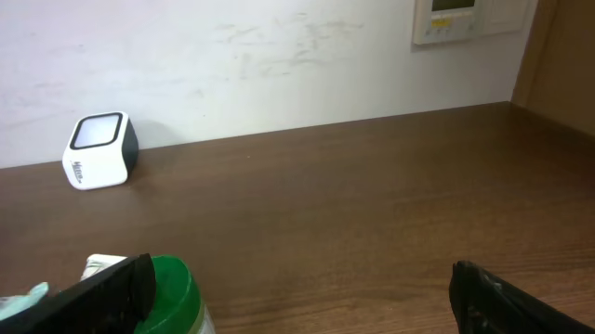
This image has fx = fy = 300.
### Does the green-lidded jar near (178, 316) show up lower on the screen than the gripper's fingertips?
yes

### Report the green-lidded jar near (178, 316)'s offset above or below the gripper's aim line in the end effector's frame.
9.4 cm down

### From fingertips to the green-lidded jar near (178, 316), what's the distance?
13.3 cm

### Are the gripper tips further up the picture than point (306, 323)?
yes

